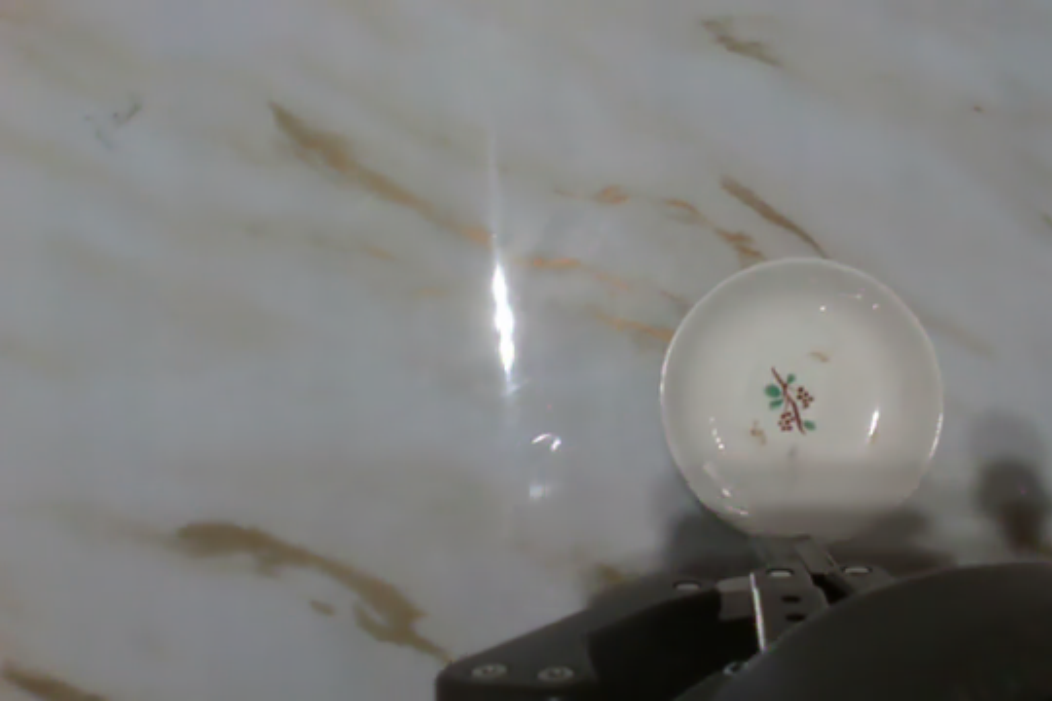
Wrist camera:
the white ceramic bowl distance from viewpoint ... 0.33 m
